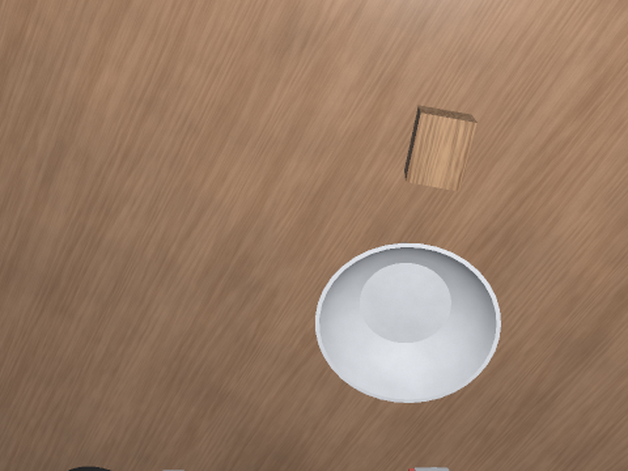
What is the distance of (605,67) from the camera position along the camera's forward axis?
355 mm

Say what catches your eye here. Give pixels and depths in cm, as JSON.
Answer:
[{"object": "bowl", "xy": [407, 322], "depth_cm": 43.5}, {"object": "block", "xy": [440, 148], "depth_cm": 35.8}]

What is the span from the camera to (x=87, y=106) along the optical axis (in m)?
0.404

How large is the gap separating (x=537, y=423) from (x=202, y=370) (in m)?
0.278

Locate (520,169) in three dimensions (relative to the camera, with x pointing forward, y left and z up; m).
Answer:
(0.385, -0.140, 0.045)

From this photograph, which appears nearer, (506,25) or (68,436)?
(506,25)

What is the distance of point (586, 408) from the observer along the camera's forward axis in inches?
17.78

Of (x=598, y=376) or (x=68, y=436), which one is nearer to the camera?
(x=598, y=376)

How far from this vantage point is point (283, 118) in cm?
39.1

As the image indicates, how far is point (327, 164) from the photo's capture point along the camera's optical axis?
1.311 feet

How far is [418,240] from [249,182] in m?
0.128

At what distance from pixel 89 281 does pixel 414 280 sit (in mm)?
252

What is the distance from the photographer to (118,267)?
450 millimetres

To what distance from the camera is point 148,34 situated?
1.247 feet

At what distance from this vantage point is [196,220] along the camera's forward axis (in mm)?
427

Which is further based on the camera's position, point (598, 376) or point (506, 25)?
point (598, 376)

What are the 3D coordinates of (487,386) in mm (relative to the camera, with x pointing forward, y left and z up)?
(454, -138, -121)

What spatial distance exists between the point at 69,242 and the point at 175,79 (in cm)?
15.5
